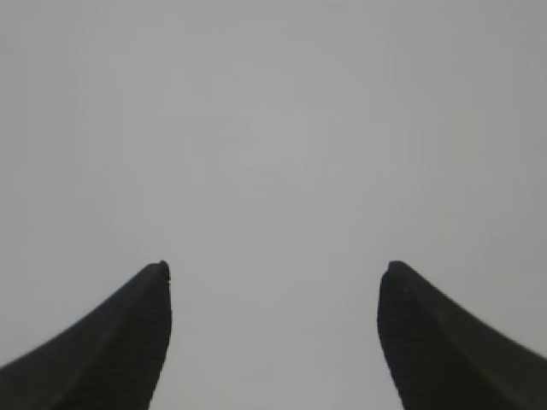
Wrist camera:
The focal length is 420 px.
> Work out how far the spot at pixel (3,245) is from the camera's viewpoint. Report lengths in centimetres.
54.6
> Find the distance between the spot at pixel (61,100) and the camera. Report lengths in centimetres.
52.4
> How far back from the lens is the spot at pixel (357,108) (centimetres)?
51.7
